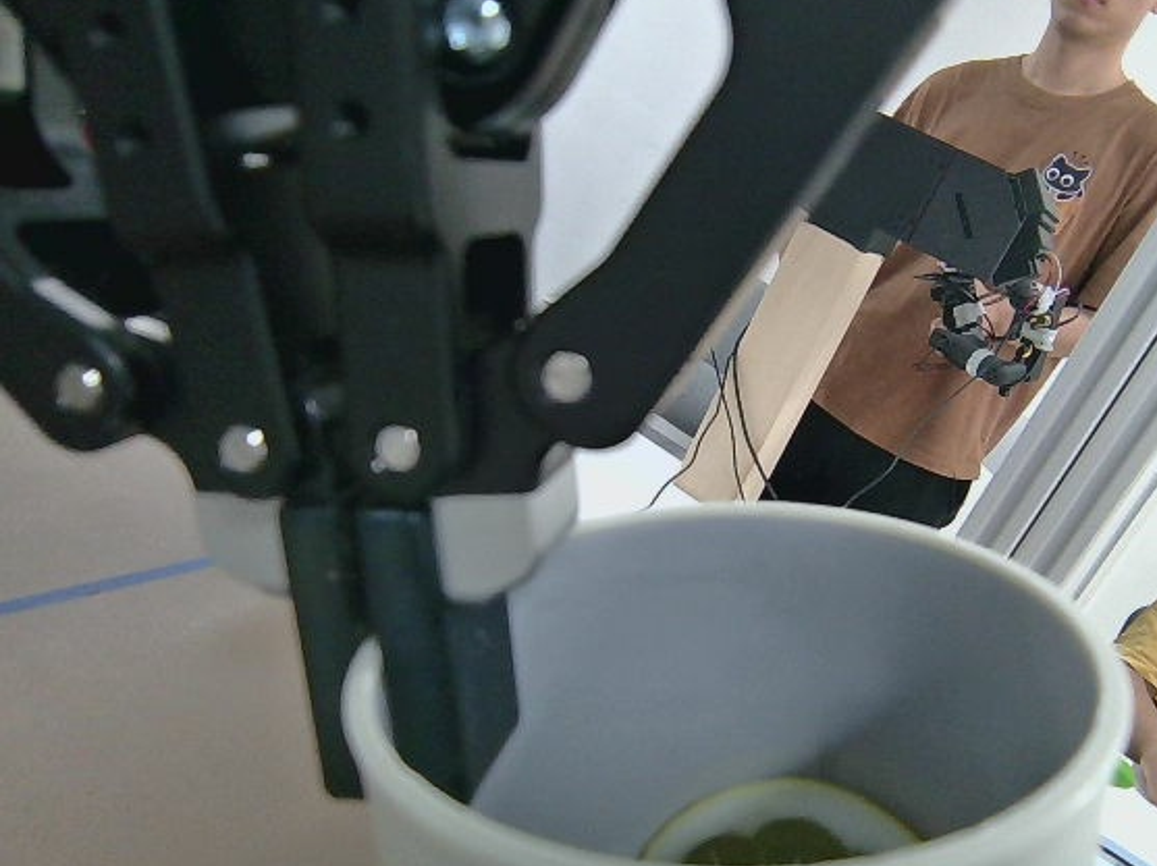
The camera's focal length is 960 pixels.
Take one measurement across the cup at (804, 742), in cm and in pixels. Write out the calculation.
Real size ≈ 8.5 cm
Endpoints: (352, 742), (1122, 742)
Size in the image = 1122 - 352 = 770 px
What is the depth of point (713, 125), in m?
0.084
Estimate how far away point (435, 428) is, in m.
0.096
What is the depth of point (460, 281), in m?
0.095
